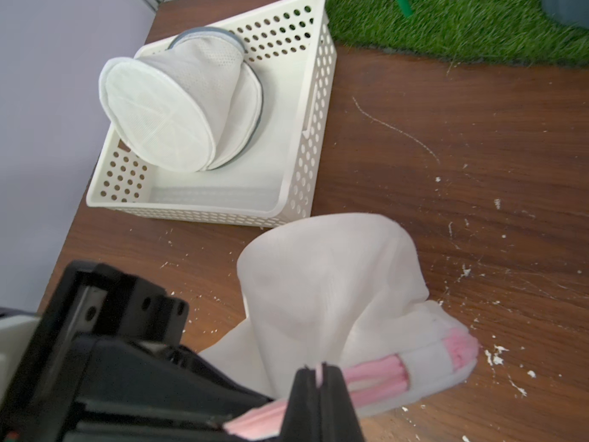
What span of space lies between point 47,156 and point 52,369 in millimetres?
657

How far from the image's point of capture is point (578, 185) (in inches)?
9.46

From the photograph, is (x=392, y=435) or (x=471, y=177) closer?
(x=392, y=435)

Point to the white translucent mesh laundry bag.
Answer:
(331,275)

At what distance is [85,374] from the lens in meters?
0.108

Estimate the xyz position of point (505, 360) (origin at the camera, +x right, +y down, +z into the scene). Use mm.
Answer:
(177, 109, 231)

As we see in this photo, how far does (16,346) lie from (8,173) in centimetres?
63.2

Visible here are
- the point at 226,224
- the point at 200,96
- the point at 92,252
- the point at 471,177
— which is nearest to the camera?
the point at 471,177

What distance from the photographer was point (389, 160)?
328 mm

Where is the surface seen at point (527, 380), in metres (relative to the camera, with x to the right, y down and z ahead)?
(0.189, 0.120, 0.221)

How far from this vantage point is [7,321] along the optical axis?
109 mm

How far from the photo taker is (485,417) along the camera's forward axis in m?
0.227

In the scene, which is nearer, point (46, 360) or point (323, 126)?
point (46, 360)

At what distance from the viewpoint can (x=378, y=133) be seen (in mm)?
344

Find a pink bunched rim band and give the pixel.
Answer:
[379, 372]

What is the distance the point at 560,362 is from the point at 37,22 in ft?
2.935

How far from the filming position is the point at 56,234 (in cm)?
62.9

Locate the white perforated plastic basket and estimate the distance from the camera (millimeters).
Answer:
(194, 213), 377 millimeters

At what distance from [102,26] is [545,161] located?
0.832 meters

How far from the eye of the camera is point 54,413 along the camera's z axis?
10.3 cm
